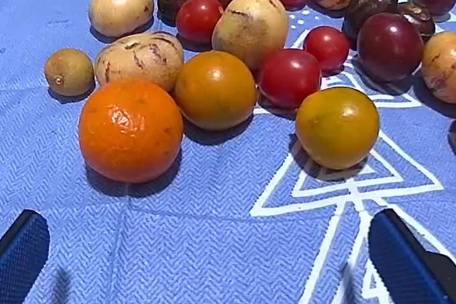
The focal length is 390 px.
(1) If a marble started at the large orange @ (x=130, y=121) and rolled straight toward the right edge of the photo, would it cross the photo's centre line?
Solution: yes
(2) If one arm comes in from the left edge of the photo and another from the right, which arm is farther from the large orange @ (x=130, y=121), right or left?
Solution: right
